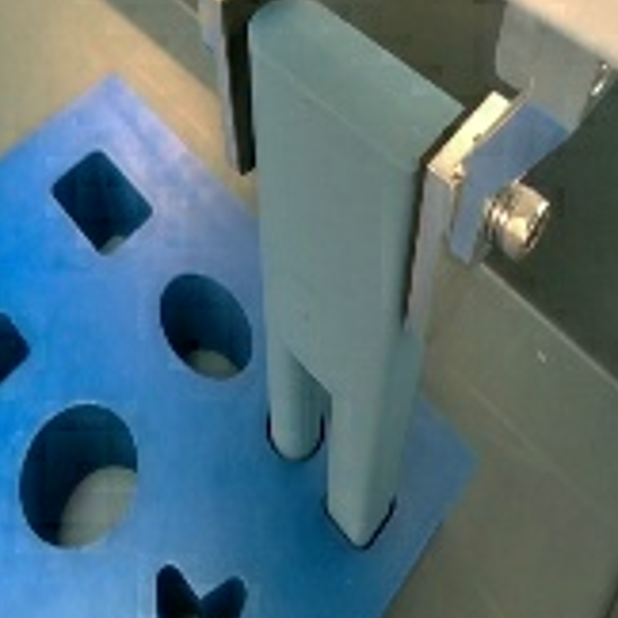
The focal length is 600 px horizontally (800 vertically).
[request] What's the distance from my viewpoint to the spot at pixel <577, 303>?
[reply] approximately 31.1 centimetres
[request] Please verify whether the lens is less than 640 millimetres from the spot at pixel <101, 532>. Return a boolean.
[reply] true
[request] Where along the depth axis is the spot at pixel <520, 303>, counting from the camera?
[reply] approximately 33.0 centimetres
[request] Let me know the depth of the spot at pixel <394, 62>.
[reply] approximately 12.0 centimetres
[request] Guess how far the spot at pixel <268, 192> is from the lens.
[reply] approximately 14.4 centimetres
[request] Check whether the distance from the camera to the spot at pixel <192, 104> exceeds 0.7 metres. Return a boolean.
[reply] false
